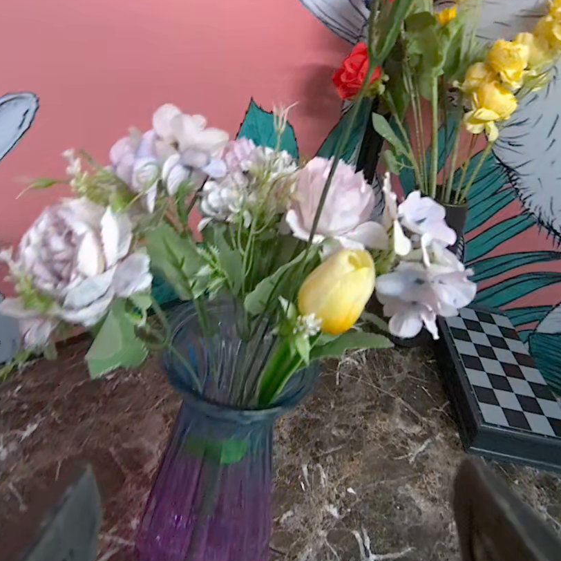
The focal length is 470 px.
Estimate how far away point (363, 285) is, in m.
0.227
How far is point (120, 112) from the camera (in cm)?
53.8
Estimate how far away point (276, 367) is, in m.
0.271
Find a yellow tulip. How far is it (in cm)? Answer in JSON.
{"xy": [336, 289], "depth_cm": 22.6}
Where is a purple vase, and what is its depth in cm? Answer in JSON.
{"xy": [203, 539], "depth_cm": 30.9}
